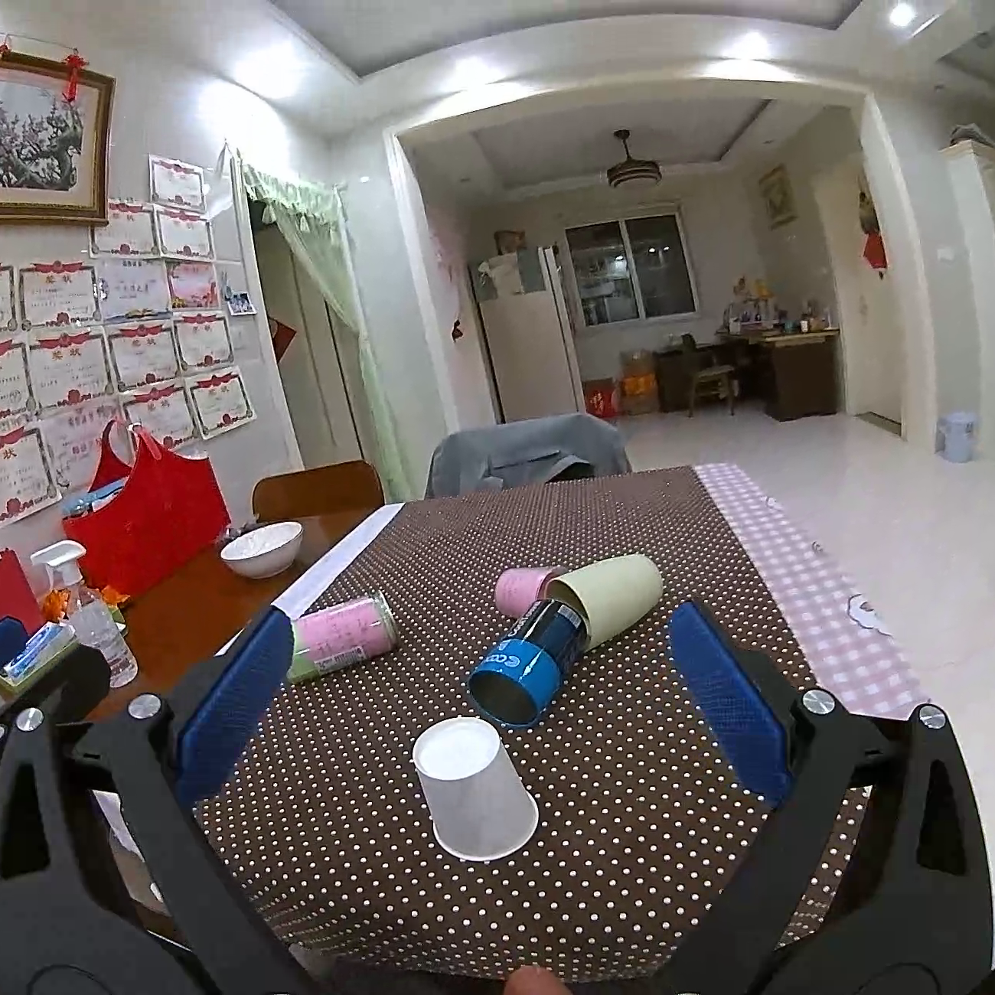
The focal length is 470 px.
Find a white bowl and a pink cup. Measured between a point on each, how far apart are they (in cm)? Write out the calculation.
White bowl: pixel (272, 557), depth: about 74.9 cm
Pink cup: pixel (519, 585), depth: about 47.9 cm
Gap in the image plane: about 39.8 cm
Depth gap = 74.9 - 47.9 = 27.0 cm
Total distance = sqrt(gap in the image plane^2 + depth gap^2) = sqrt(39.8^2 + 27.0^2) = 48.1 cm
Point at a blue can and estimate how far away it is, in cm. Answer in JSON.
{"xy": [523, 671], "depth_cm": 33.6}
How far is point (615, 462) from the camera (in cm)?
110.7
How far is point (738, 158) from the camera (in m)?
3.381
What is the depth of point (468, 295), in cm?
372.2
